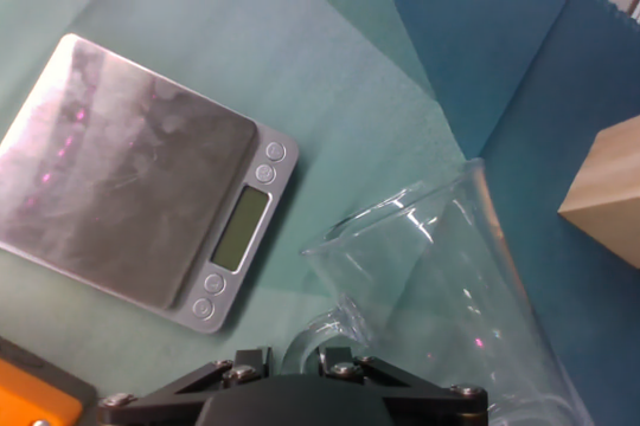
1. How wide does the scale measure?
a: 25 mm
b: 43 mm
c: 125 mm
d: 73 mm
c
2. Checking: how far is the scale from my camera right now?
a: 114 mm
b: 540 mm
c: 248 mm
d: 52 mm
c
